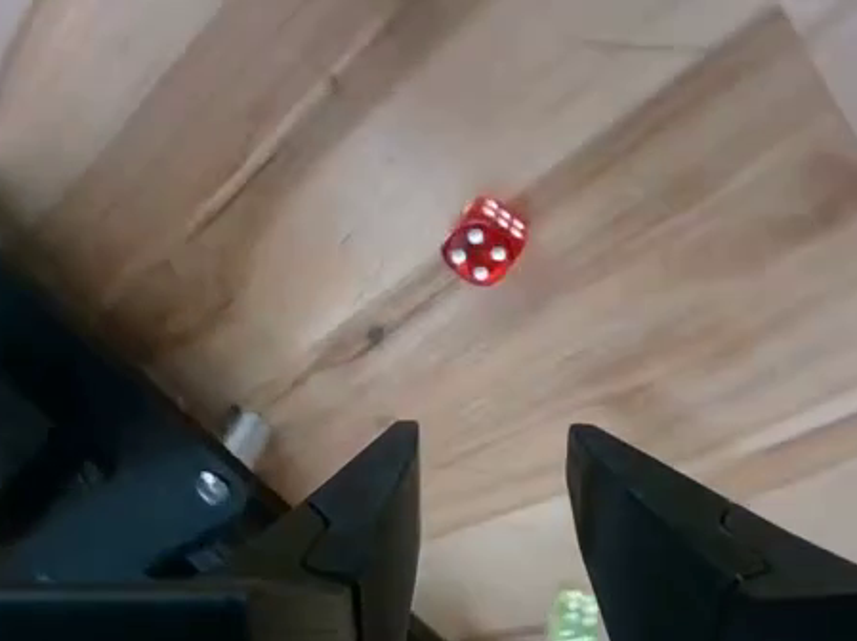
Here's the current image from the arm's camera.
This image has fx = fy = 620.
(1) Toward which side edge of the image should the green die located at [575, 617] be moved to line up with the gripper?
Solution: left
(2) As seen in the frame, should the red die located at [483, 241] be carried up or down to reach the green die located at [575, 617]?
Solution: down
(3) Imagine the robot picked up the red die located at [483, 241] and placed it at the green die located at [575, 617]. Would it have moved the object closer to the camera or farther from the camera?
Solution: farther
